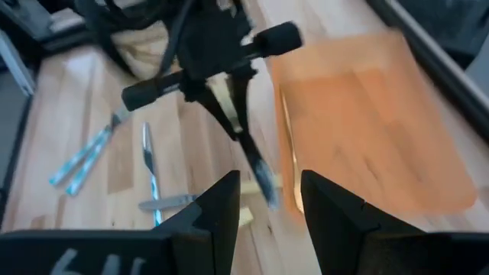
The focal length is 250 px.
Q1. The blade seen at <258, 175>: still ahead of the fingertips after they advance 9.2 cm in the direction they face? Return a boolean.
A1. true

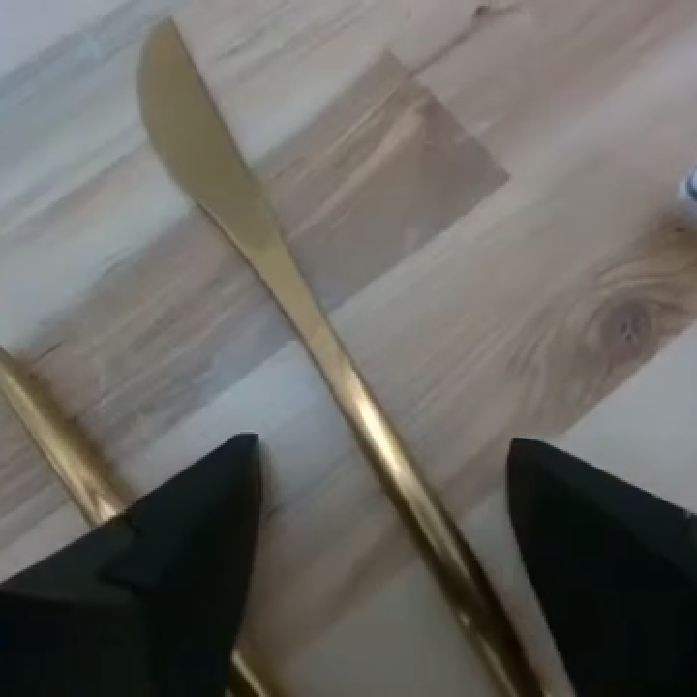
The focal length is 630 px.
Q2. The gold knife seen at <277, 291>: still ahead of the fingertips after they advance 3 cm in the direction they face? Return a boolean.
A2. false

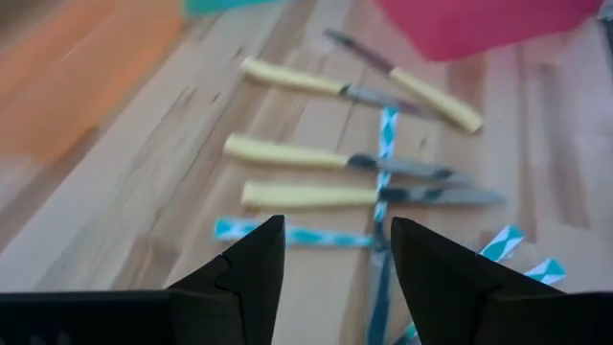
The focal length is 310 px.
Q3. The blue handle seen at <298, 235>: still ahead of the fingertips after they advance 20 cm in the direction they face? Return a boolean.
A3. false

